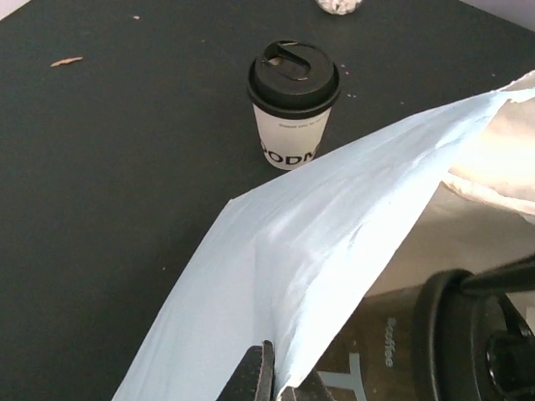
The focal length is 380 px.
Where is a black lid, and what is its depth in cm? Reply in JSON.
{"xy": [293, 76], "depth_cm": 33.6}
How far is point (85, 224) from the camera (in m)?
0.41
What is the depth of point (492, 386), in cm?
14.7
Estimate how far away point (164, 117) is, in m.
0.47
